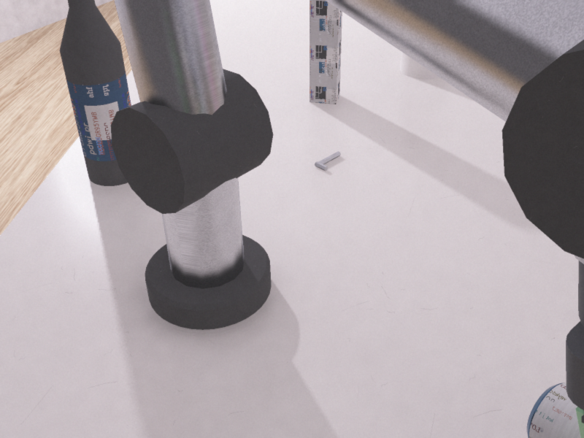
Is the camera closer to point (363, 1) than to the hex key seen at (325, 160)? Yes
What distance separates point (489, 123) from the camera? Approximately 1.038 meters
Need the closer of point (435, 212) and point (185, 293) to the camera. Point (185, 293)
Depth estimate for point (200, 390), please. Approximately 0.603 meters
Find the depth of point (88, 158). Approximately 0.884 meters
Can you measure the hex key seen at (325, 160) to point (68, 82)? Approximately 0.365 meters
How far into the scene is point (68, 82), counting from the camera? Approximately 0.827 meters
